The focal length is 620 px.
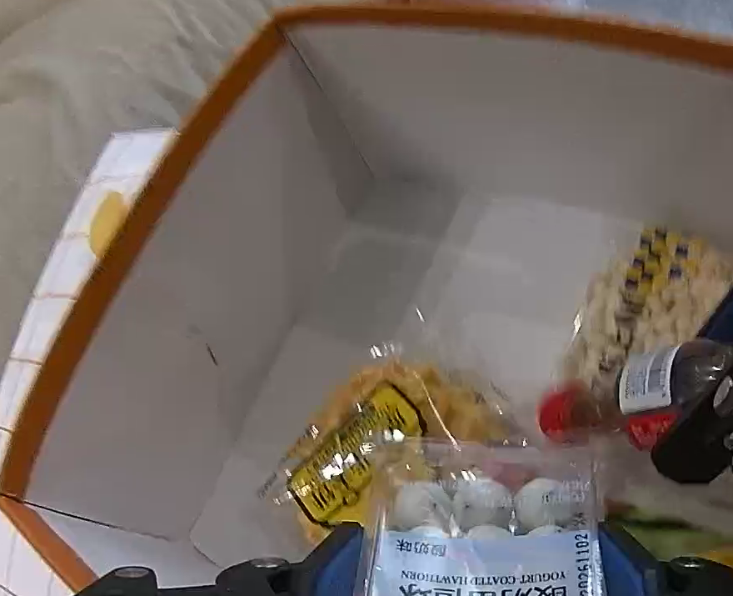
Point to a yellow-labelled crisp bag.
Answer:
(381, 433)

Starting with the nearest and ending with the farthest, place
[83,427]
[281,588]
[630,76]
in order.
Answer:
[281,588] → [630,76] → [83,427]

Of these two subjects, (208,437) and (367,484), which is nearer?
(367,484)

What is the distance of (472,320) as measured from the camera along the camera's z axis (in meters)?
0.255

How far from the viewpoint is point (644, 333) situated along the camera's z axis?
19.6 centimetres

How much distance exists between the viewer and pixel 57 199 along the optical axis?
46.9 centimetres

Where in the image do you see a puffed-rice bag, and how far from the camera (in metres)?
(650,297), 0.203 metres

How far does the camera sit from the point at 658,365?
143 millimetres

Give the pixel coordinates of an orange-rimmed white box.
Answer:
(525, 18)

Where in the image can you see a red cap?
[561,414]

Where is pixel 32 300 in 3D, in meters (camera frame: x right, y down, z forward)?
(-0.250, -0.007, 0.412)

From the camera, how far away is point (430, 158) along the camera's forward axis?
0.279m

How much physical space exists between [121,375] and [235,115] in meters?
0.105

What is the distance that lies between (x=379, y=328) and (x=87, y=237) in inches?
10.08

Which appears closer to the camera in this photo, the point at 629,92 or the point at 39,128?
the point at 629,92

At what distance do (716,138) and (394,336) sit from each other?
6.03 inches

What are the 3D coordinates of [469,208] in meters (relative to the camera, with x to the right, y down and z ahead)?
(0.046, -0.042, 0.281)

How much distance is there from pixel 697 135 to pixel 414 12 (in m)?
0.103

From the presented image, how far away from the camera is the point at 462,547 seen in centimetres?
12.5

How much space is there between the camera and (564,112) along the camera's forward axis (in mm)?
205

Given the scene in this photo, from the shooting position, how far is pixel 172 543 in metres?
0.253

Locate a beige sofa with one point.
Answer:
(66, 107)
